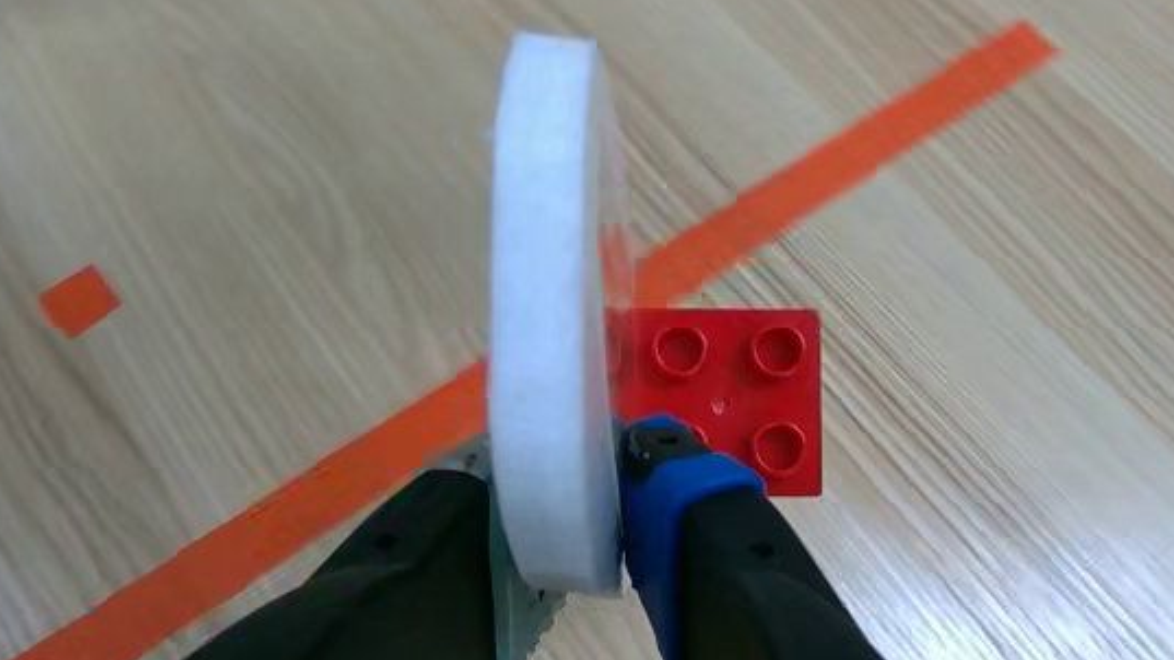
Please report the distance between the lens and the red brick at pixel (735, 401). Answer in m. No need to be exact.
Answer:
0.15 m
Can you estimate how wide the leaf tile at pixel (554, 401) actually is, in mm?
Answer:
13 mm
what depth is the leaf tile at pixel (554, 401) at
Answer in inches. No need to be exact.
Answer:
4 in
